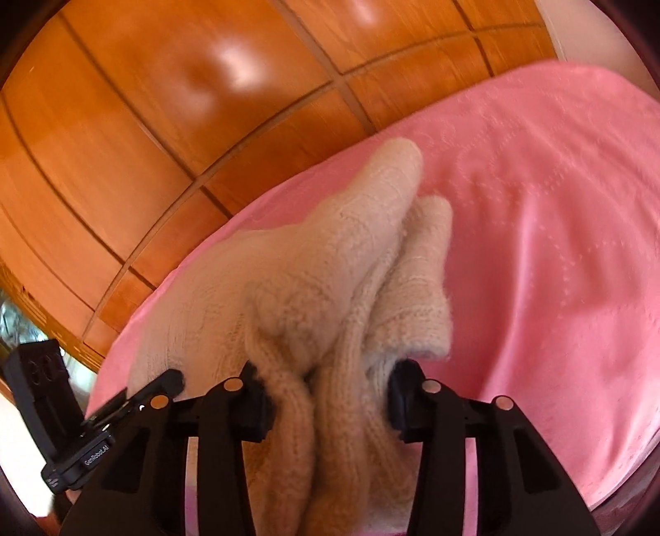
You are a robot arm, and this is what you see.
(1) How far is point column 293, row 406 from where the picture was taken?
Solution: Roughly 7.8 cm.
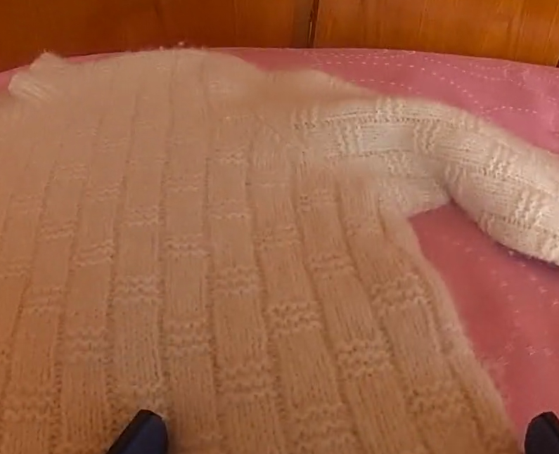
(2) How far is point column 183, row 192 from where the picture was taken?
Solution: Roughly 18.3 cm.
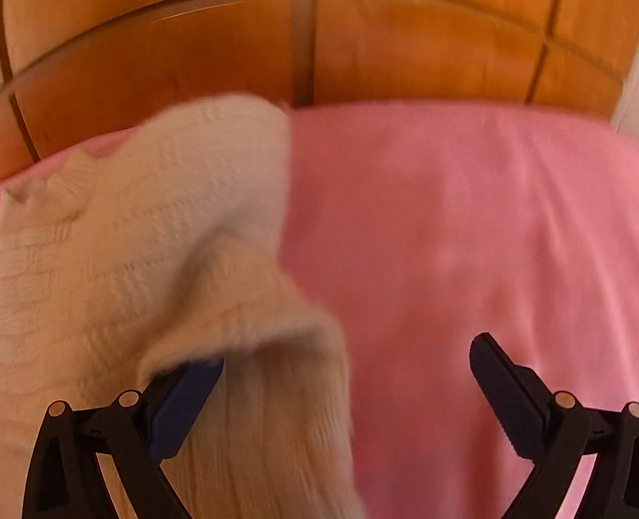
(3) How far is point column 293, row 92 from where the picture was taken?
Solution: Roughly 28.9 cm.
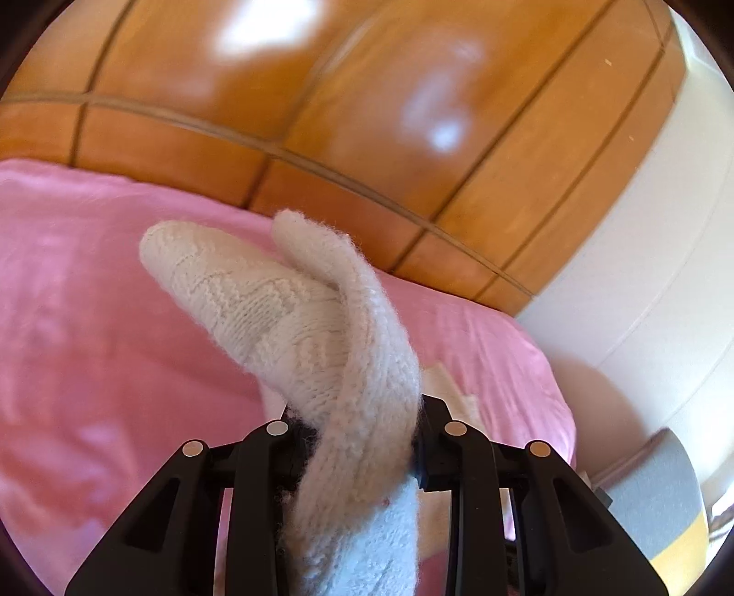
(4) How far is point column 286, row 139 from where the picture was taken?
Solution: Roughly 40.5 cm.
